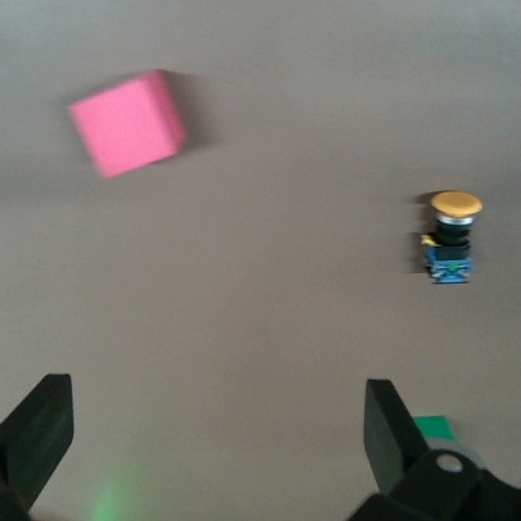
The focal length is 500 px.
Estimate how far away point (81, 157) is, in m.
0.437
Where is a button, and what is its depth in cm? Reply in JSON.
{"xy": [452, 239], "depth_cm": 43.2}
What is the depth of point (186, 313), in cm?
49.9
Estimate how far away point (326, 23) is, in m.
0.391
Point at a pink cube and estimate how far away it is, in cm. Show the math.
Pixel: (127, 123)
Endpoints: (114, 86), (147, 164)
Span in the image = sqrt((147 - 114)**2 + (164 - 86)**2) = 85 px
Actual span ~ 6.1 cm
Depth = focal length * actual span / span in the image = 500 * 6.1 / 85 = 35.9 cm
